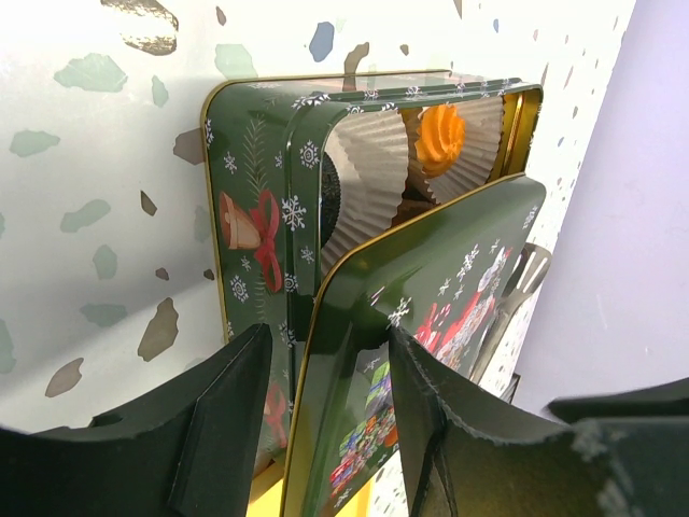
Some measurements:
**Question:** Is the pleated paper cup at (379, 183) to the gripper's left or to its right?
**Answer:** right

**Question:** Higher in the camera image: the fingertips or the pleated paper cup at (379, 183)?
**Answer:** the pleated paper cup at (379, 183)

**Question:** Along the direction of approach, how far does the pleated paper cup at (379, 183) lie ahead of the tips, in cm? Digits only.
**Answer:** 6.1

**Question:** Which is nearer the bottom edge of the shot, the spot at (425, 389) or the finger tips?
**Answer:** the spot at (425, 389)

